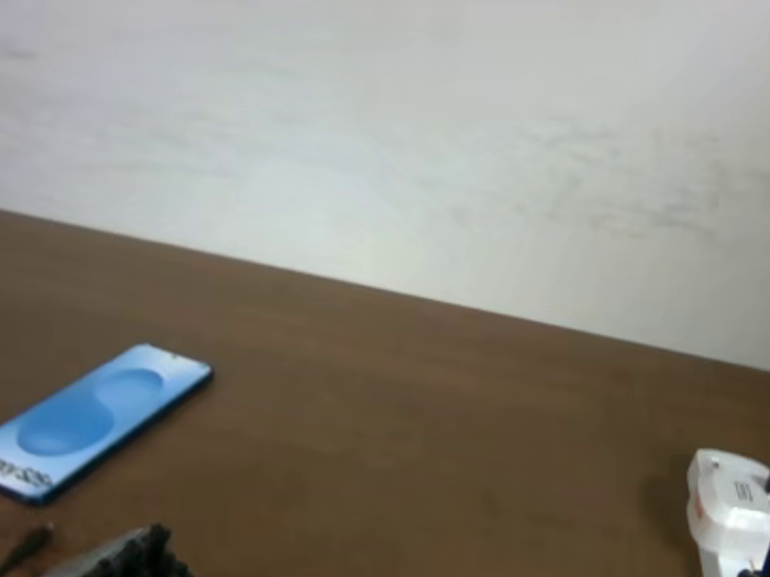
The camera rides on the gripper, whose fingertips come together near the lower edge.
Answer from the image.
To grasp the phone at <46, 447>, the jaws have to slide left.
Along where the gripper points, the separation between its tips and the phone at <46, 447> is 9.8in.
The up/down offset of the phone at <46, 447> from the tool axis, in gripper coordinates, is 6.0in down.
